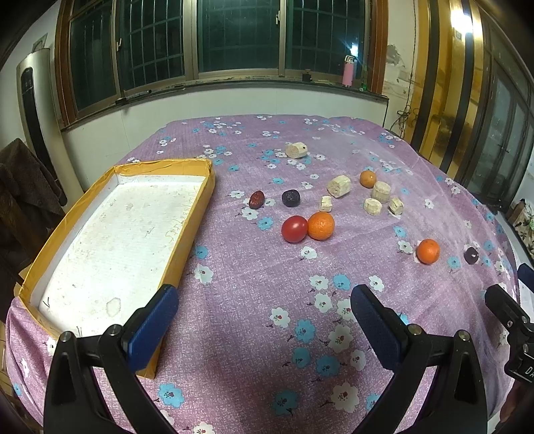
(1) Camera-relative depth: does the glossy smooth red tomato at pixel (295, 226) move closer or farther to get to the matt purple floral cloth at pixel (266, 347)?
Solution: Closer
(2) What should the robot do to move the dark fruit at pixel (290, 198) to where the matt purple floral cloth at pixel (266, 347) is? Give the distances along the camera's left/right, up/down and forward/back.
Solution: 3.3 cm left / 13.8 cm down / 12.6 cm back
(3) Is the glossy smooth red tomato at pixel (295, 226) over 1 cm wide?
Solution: Yes
